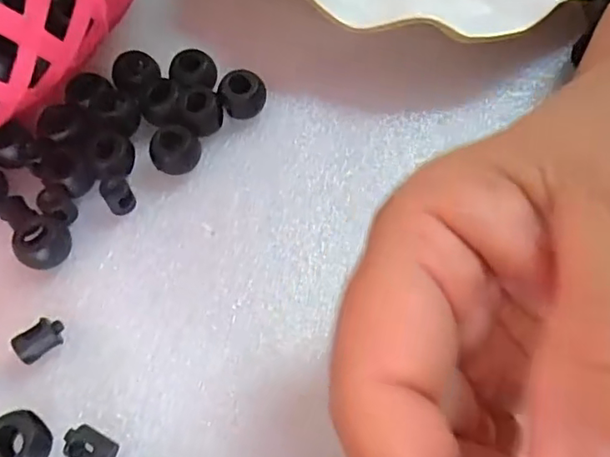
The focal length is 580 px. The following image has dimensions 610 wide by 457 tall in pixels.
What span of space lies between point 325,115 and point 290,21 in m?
0.038

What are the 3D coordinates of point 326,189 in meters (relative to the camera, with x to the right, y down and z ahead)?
(0.008, -0.014, 0.206)

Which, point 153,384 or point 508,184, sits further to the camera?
point 153,384

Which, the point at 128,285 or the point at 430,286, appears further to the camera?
the point at 128,285

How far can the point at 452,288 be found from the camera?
0.104m

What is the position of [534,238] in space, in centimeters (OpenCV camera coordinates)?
(4.2, 0.2, 10.6)

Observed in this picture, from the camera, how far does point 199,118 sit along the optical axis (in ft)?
0.688

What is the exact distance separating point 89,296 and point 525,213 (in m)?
0.144

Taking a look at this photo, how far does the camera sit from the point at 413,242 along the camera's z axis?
0.352 ft

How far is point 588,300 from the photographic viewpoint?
87 millimetres

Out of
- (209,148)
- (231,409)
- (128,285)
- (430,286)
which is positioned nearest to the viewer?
(430,286)

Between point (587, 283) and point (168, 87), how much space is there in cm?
16.8

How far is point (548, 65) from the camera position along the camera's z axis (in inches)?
9.06

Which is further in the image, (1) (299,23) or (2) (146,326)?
(1) (299,23)

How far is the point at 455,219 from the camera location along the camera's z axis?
10.8cm

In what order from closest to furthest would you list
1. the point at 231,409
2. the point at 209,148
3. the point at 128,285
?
the point at 231,409 → the point at 128,285 → the point at 209,148

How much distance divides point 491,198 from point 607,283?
0.028 metres

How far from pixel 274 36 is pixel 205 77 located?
32 mm

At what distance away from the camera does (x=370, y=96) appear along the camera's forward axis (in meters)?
0.230

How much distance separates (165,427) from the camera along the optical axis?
172 mm

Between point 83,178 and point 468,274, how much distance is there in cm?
14.6

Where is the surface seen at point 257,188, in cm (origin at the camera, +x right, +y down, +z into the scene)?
(-1.7, -1.5, 20.8)

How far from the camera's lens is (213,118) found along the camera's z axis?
0.694 feet
